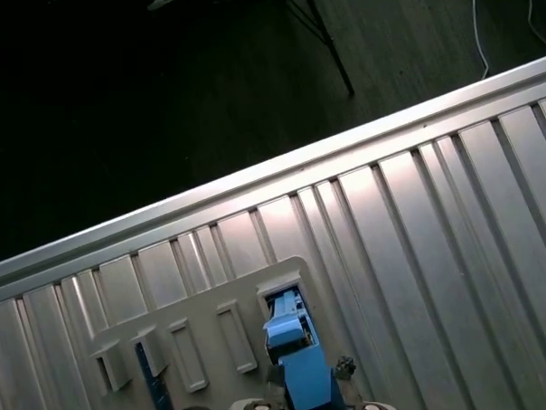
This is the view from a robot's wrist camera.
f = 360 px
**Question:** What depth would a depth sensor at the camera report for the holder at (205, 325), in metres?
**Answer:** 0.312 m

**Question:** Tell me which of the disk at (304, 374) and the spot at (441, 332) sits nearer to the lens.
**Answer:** The disk at (304, 374)

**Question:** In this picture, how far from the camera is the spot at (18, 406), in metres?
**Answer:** 0.316 m

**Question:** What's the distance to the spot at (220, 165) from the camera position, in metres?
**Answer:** 1.090 m

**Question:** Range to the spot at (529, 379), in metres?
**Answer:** 0.314 m

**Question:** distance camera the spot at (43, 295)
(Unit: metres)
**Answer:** 0.322 m

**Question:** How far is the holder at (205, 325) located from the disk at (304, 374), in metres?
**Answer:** 0.190 m

